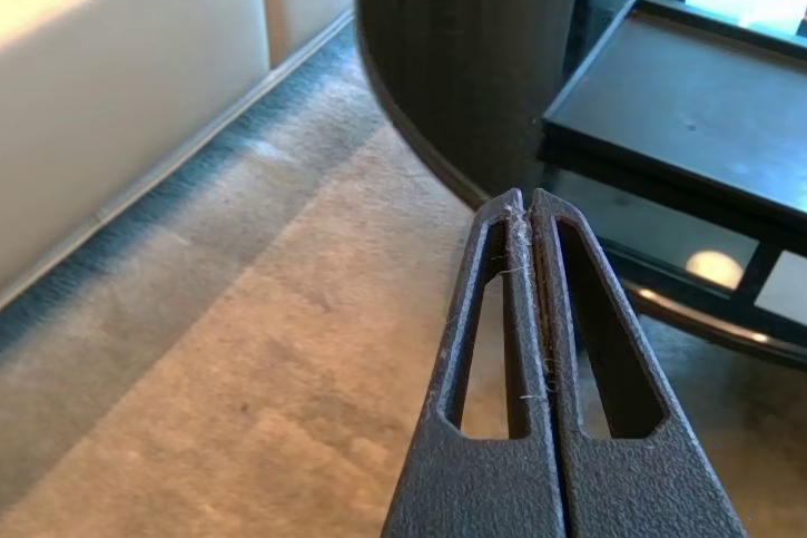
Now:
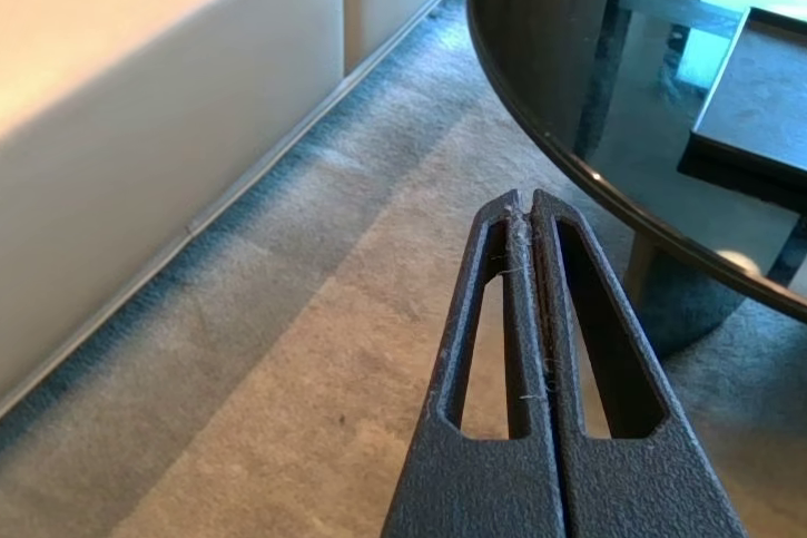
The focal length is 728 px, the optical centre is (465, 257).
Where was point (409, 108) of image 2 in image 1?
[346, 102]
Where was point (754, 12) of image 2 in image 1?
[638, 2]
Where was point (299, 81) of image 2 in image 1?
[218, 72]
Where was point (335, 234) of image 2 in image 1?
[258, 225]
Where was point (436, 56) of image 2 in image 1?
hidden
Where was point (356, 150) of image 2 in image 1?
[288, 143]
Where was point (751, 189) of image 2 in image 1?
[598, 175]
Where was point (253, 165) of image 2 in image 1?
[168, 154]
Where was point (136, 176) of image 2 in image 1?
[27, 161]
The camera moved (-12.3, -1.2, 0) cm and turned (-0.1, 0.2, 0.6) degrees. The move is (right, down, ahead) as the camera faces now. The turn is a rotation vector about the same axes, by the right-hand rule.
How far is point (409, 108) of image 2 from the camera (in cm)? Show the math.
In image 1: (346, 102)
Lens distortion: small
Corrected for the turn = (346, 102) rotated by (0.1, -0.2, -0.6) degrees = (342, 102)
Disparity in x = 342 - 409 = -67 px
Pixels from centre = 342 - 465 = -123 px
Depth = (focal length · move right - pixels from centre · move ahead) / disparity = (728 · (-12.3) - (-123) · 0) / (-67) = (-8954.4 - 0) / (-67) = -8954.4 / (-67) = 133.6 cm
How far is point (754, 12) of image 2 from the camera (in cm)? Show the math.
In image 1: (638, 2)
Lens distortion: small
Corrected for the turn = (638, 2) rotated by (0.1, -0.2, -0.6) degrees = (633, -1)
Disparity in x = 633 - 754 = -121 px
Pixels from centre = 633 - 465 = 168 px
Depth = (focal length · move right - pixels from centre · move ahead) / disparity = (728 · (-12.3) - 168 · 0) / (-121) = (-8954.4 - 0) / (-121) = -8954.4 / (-121) = 74.0 cm
